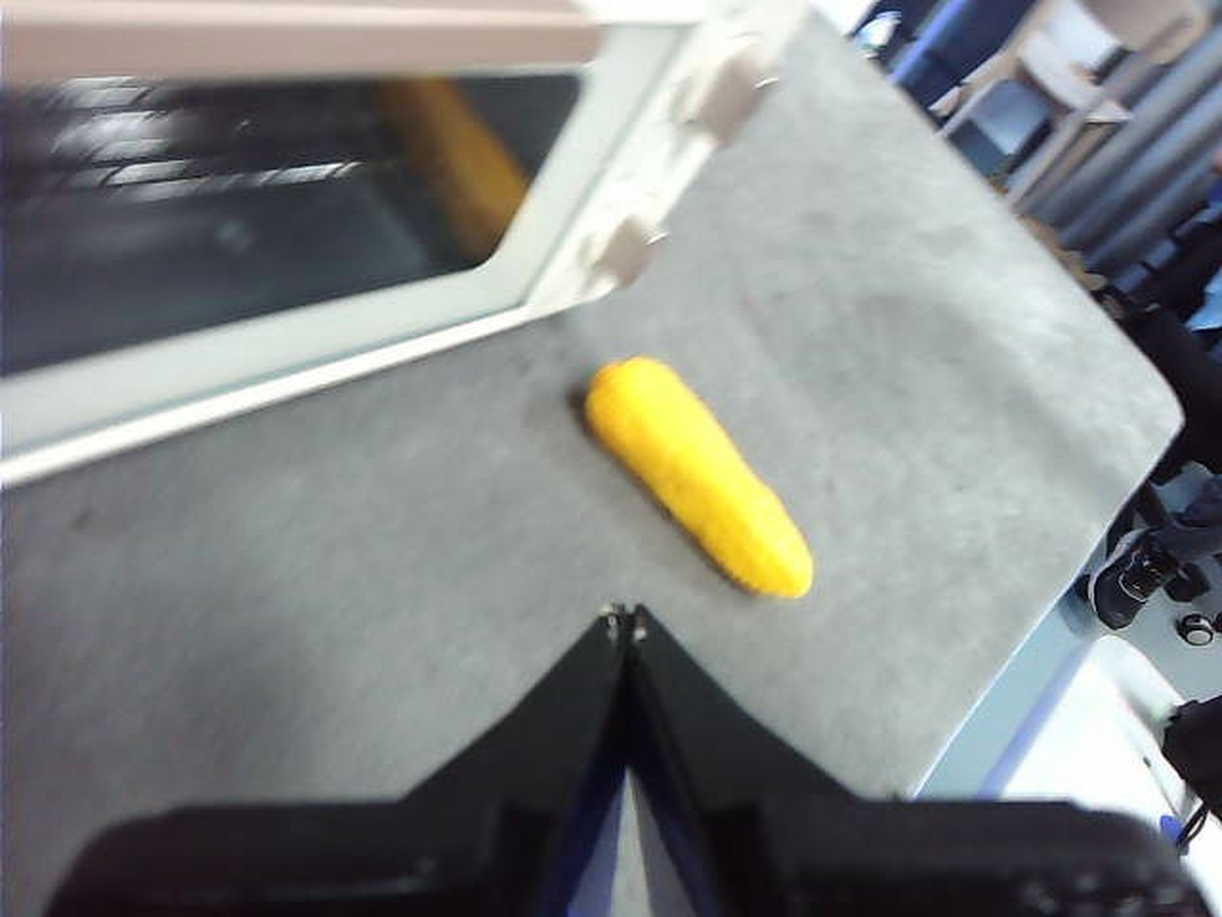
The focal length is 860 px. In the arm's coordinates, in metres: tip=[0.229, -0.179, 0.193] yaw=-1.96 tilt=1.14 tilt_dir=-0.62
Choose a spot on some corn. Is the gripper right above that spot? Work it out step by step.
Corn: at (652, 421)
Spot straight below the gripper: below the picture
Offset right in the picture ≈ 0.081 m
Offset up in the picture ≈ 0.205 m
Picture right, in the arm's axes = (cos(yaw), sin(yaw)) = (cos(-1.96), sin(-1.96)) = (-0.379, -0.925)
Picture up, in the arm's axes = (-sin(yaw), cos(yaw)) = (0.925, -0.379)
Move = offset right * picture right + offset up * picture up = 0.081 * (-0.379, -0.925) + 0.205 * (0.925, -0.379) = (0.159, -0.153) m
New position = tip + move = (0.229, -0.179) + (0.159, -0.153) = (0.388, -0.332) m
Length of the move = sqrt(0.159^2 + (-0.153)^2) = 0.221 m
Lined up (within 0.02 m)? 0.221 >= 0.02, so no
